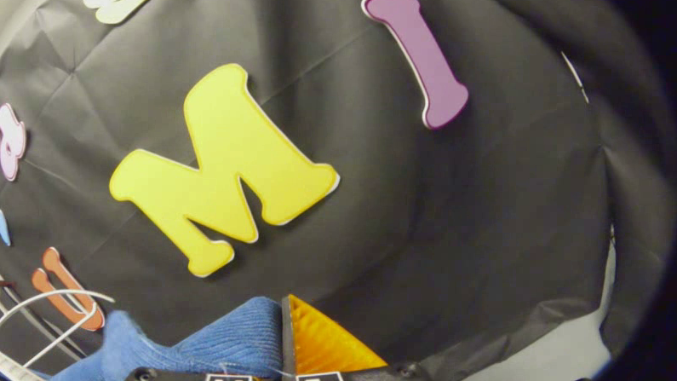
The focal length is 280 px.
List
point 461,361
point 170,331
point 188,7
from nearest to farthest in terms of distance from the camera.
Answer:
point 188,7
point 170,331
point 461,361

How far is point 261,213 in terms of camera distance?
44.2 cm

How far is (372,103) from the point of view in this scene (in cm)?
42.8

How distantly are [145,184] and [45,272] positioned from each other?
0.537 meters

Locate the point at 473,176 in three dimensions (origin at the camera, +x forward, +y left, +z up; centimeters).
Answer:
(50.9, -28.1, 3.1)

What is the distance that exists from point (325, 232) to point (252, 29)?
1.381 feet

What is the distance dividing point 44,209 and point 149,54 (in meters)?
0.497

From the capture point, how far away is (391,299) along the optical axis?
555mm

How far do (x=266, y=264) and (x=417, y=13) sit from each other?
61.0 cm

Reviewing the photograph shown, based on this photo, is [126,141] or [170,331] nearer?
[126,141]

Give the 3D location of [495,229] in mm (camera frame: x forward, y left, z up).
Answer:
(560, -376, -99)

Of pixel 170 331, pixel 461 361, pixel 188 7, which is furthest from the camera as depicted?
pixel 461 361

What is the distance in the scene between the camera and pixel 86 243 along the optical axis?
39.9cm

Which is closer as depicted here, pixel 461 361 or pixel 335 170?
pixel 335 170

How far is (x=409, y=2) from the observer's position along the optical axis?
0.387 m

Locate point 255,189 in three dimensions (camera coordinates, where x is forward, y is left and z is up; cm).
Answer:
(42.7, 13.3, 0.2)

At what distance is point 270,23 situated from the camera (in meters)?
0.372

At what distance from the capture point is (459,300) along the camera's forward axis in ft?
2.001

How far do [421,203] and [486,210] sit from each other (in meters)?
0.179

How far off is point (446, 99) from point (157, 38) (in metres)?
0.549

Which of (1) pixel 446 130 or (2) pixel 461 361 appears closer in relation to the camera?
(1) pixel 446 130

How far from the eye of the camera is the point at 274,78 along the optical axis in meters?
0.394

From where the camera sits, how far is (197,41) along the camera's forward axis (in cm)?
36.2
